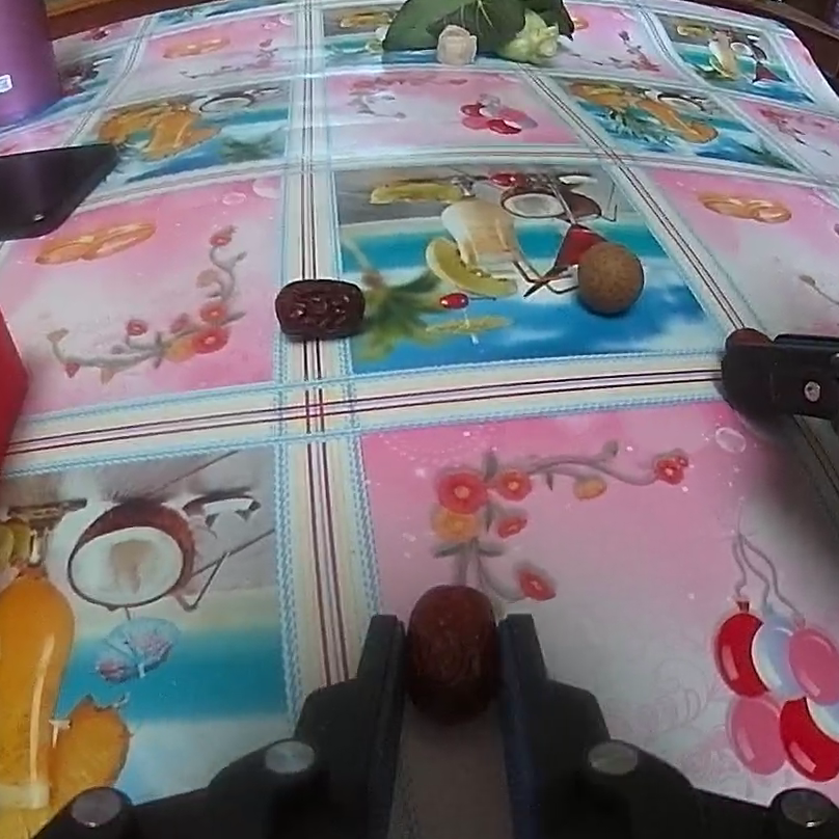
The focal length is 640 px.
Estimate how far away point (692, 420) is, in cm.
17.3
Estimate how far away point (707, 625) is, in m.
0.13
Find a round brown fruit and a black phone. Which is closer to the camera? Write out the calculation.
Round brown fruit: at (454, 671), depth ≈ 11.1 cm
Black phone: at (3, 197), depth ≈ 22.8 cm
Compare the depths: 11.1 < 22.8
Closer to the camera: round brown fruit
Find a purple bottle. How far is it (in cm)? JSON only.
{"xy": [16, 43], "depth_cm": 28.6}
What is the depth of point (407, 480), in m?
0.15
